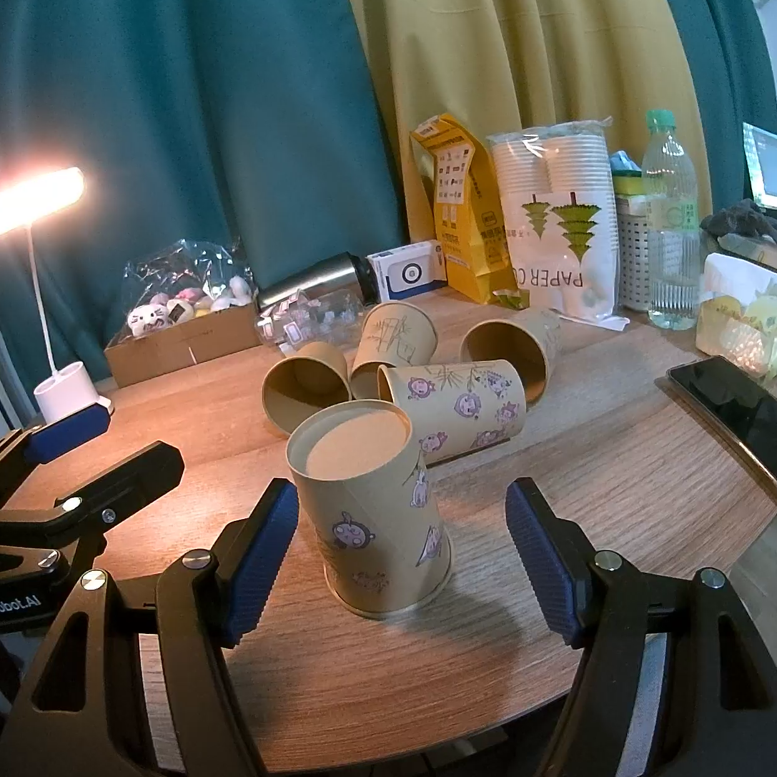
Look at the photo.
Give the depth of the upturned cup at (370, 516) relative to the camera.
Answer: 136 mm
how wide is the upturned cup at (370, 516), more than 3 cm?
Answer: Yes
